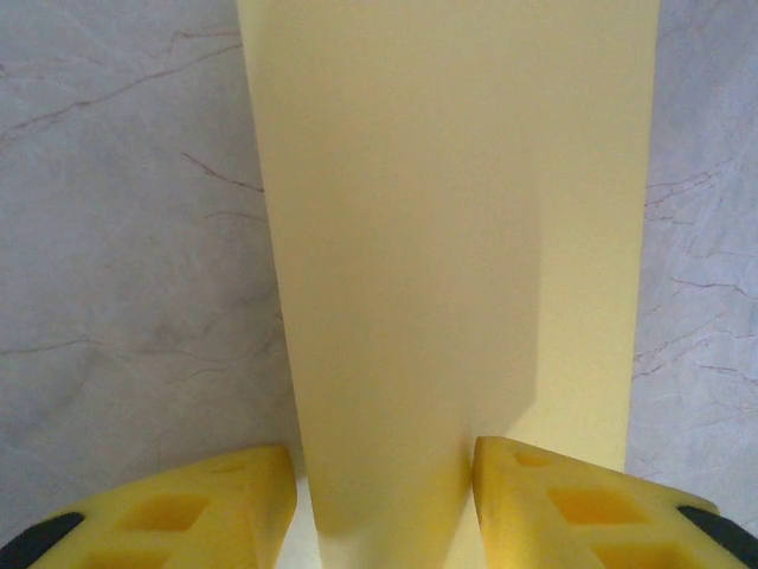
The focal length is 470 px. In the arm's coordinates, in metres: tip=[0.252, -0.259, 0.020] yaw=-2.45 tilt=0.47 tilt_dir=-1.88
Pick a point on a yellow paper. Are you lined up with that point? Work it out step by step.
Yellow paper: pixel (454, 148)
Where the gripper would land: (376, 462)
Offset right in the picture ≈ 0.017 m
Offset up in the picture ≈ 0.061 m
Picture right, in the arm's axes = (cos(yaw), sin(yaw)) = (cos(-2.45), sin(-2.45)) = (-0.770, -0.638)
Picture up, in the arm's axes = (-sin(yaw), cos(yaw)) = (0.638, -0.770)
Move = offset right × picture right + offset up × picture up = 0.017 × (-0.770, -0.638) + 0.061 × (0.638, -0.770) = (0.026, -0.058) m
Goal = tip + move = (0.252, -0.259) + (0.026, -0.058) = (0.278, -0.317) m
Distance to move = √(0.026² + (-0.058)²) = 0.064 m
Lined up (within 0.02 m)? 0.064 ≥ 0.02, so no
